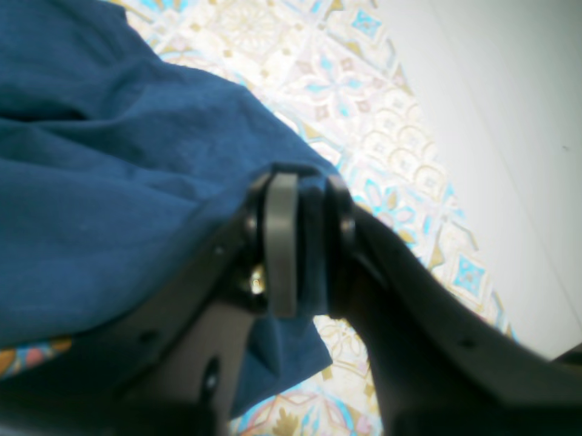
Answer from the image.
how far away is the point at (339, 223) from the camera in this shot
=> 8.9 cm
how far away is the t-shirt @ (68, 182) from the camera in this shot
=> 17.2 cm
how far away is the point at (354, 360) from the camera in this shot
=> 23.6 cm
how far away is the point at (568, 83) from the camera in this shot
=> 41.9 cm
